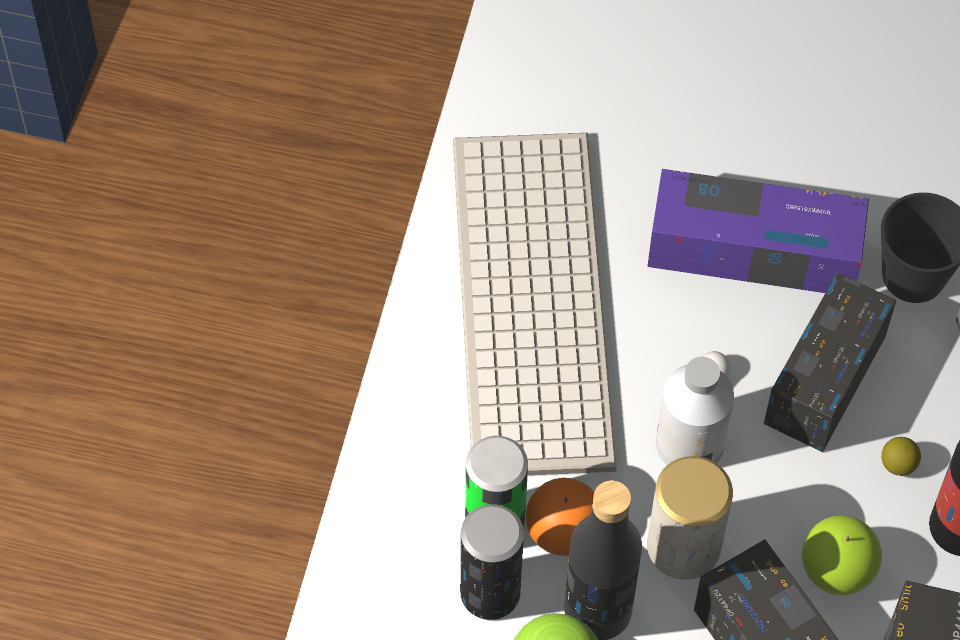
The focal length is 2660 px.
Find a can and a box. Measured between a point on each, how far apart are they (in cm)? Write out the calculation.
Can: at (497, 475), depth ≈ 225.8 cm
Box: at (756, 231), depth ≈ 245.6 cm
Gap in the image plane ≈ 32.1 cm
Depth gap = 245.6 - 225.8 = 19.8 cm
Distance = √(gap in the image plane² + depth gap²) = √(32.1² + 19.8²) = 37.7 cm
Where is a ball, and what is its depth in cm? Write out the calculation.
Pixel: (901, 456)
Opposite edges: (881, 456), (920, 456)
Size in the image = 920 - 881 = 39 px
True size ≈ 3.5 cm
Distance from the camera = focal length · true size / size in the image = 2660 · 3.5 / 39 = 238.7 cm
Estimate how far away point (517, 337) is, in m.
2.456
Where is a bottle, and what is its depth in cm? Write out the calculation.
Pixel: (694, 412)
Opposite edges: (661, 407), (729, 417)
Size in the image = √((729 - 661)² + (417 - 407)²) = 69 px
True size ≈ 6.0 cm
Distance from the camera = focal length · true size / size in the image = 2660 · 6.0 / 69 = 231.3 cm
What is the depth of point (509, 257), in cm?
250.0
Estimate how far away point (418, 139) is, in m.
3.361
